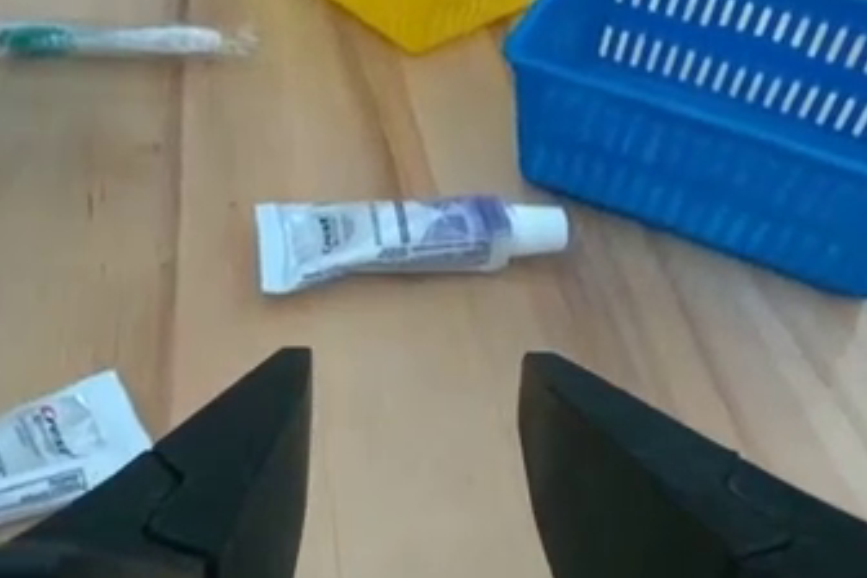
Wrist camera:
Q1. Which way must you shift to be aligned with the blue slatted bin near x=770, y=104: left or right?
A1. Right.

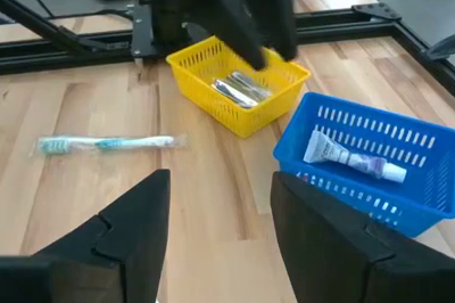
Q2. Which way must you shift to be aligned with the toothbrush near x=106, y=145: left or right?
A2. Left.

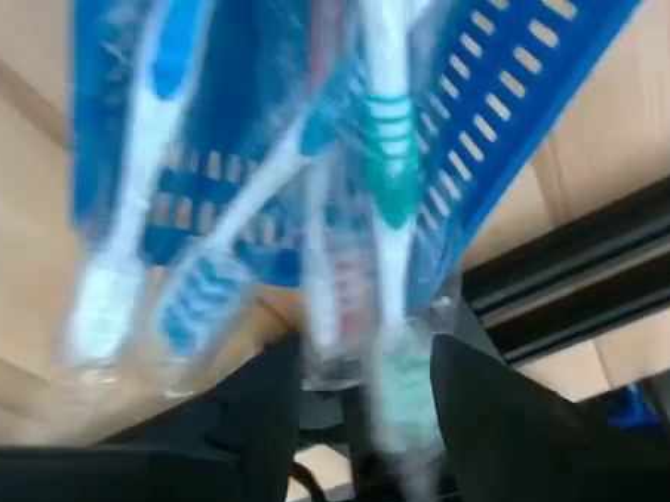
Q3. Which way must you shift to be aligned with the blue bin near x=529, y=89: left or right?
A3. Right.

